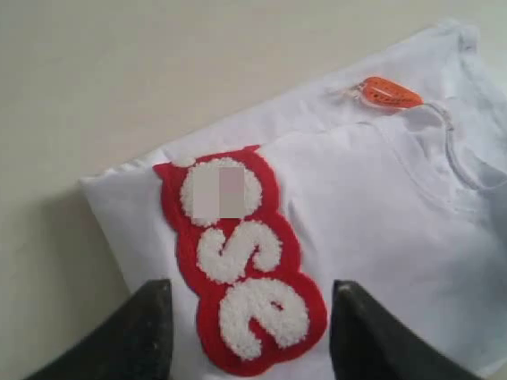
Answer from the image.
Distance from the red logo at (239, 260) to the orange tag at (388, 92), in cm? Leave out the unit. 20.3
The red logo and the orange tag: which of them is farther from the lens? orange tag
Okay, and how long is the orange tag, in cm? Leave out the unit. 5.1
